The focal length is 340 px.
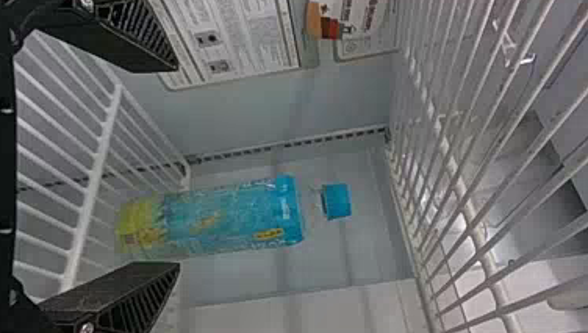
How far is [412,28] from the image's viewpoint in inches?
11.03

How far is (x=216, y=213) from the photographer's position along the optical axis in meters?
0.286

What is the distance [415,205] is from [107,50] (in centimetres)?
32.3

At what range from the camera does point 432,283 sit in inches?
13.81

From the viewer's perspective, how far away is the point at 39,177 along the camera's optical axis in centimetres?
48.6

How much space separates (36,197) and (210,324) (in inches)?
13.60

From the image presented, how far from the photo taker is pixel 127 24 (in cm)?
13.6

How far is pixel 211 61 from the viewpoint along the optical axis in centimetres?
33.6

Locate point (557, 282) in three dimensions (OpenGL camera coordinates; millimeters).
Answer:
(278, -122, -351)

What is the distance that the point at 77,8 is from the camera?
11.1 centimetres

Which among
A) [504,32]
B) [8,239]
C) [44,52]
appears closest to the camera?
[8,239]

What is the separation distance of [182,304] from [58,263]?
0.653 feet

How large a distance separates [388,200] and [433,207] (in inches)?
4.49

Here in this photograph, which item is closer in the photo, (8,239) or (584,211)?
(8,239)

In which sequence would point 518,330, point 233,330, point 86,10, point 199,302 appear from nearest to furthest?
1. point 86,10
2. point 518,330
3. point 233,330
4. point 199,302

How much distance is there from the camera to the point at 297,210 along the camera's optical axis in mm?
283

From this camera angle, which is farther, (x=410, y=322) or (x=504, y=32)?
(x=410, y=322)

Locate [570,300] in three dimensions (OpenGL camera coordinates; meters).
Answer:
(0.271, -0.132, -0.326)

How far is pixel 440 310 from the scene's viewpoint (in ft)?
1.110

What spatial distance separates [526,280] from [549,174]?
138mm

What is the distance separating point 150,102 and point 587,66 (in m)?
0.460

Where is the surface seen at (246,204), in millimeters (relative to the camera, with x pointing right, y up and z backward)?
(-40, -31, -284)

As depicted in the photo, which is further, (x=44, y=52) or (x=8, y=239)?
(x=44, y=52)
